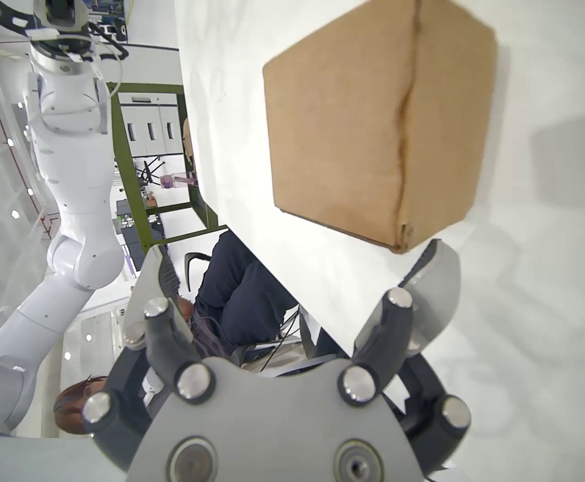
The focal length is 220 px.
| nearer the camera, the surface at (369,81) or the surface at (136,291) | surface at (369,81) |
| the carton located at (380,128) distance to camera (inches) | 2.8 |
| the surface at (426,339) vs the surface at (202,186) nearer camera | surface at (426,339) |
| depth of the surface at (341,210) (inches) | 3.8 |
